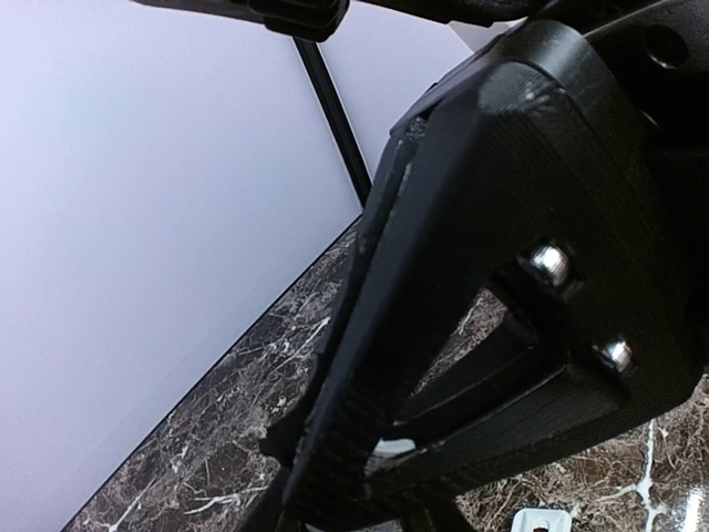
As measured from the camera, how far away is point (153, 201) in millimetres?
523

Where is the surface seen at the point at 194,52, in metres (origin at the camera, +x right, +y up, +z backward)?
(-0.255, 0.364, -0.539)

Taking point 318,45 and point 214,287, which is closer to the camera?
point 214,287

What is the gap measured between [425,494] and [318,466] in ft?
0.070

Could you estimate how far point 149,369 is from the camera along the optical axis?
529mm

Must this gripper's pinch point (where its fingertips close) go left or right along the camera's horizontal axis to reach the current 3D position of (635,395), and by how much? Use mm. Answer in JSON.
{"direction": "right", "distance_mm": 44}

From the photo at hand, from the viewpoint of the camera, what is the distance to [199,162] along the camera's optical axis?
57.8 centimetres

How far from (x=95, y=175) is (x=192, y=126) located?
0.180 metres

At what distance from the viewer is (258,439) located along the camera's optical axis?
42.7 cm

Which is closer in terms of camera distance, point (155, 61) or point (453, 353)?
point (453, 353)

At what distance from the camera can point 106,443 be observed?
466mm

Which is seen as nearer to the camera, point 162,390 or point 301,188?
point 162,390

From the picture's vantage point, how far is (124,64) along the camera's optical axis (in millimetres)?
454

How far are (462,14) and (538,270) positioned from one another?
1.84 inches

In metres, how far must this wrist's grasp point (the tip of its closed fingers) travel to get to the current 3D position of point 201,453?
0.435

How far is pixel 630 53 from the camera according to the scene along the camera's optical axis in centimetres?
3.2

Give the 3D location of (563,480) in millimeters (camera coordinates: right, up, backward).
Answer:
(190, -185, -257)

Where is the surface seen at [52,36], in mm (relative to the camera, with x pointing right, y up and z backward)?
(-417, 329, -357)

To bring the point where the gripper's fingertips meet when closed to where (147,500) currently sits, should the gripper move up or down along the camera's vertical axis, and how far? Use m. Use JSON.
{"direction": "down", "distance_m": 0.251}

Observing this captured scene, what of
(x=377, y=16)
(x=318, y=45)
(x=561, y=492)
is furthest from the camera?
(x=318, y=45)

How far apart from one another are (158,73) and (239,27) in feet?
0.650

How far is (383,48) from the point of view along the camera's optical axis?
2.087 ft

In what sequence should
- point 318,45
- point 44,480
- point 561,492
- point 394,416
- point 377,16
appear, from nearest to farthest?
1. point 394,416
2. point 561,492
3. point 44,480
4. point 377,16
5. point 318,45

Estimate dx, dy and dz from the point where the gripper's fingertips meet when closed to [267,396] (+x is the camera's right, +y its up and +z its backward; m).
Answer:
(-0.107, -0.119, -0.393)

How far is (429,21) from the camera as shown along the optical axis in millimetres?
553

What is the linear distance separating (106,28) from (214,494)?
2.178 ft

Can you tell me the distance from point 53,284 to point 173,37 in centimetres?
42.9
